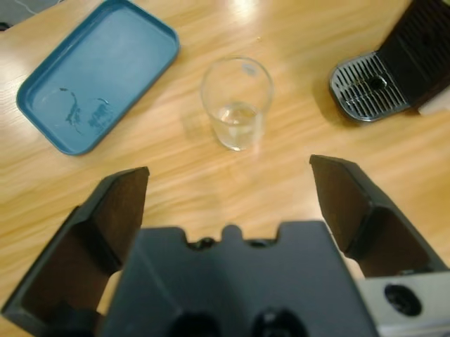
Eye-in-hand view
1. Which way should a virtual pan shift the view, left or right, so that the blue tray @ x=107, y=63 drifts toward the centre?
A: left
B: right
A
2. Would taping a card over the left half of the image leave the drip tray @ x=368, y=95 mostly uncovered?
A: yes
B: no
A
